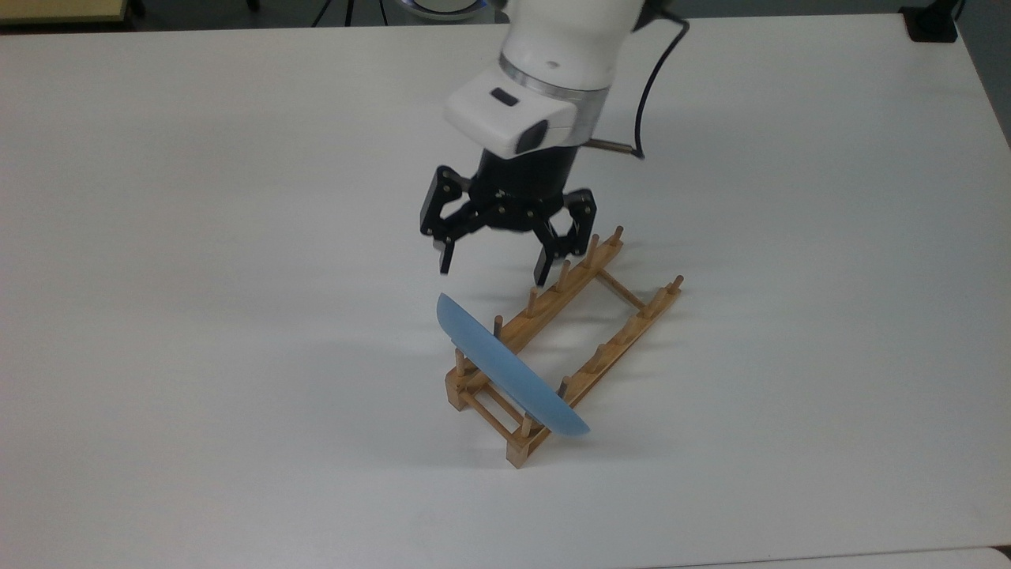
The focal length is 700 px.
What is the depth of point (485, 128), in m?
0.481
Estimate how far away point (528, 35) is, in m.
0.487
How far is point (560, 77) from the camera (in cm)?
49.1
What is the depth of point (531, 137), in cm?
49.6
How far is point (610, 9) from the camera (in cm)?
46.1
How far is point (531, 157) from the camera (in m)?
0.540
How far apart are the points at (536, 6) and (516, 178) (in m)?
0.132
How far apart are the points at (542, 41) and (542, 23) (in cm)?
1.2
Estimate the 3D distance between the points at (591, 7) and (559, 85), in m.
0.057
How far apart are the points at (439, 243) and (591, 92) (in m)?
0.198
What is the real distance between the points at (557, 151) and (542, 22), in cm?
10.2
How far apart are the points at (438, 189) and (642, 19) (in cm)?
22.2
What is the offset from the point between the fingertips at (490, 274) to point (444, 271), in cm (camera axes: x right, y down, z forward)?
-4.2, -0.3, -2.1
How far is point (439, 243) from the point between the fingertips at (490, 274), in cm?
6.5
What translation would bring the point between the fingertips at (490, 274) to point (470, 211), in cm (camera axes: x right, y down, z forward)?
-1.7, -5.5, -4.1
